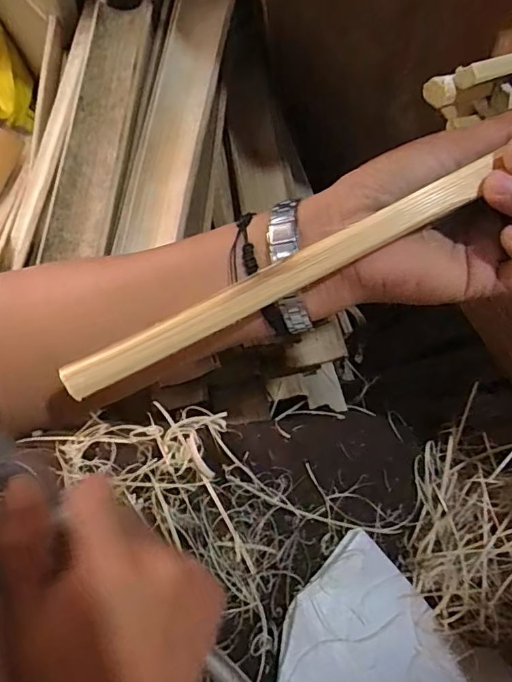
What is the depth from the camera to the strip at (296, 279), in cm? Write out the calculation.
Opposite edges: (64, 388), (490, 173)
Physical size across the line of sight ≈ 20.4 cm
Size in pixels = sqrt((490 - 64)^2 + (388 - 173)^2) = 477 px
Focal length ≈ 520 px
Distance from the camera = focal length * physical size / size in pixels = 520 * 20.4 / 477 = 22.2 cm
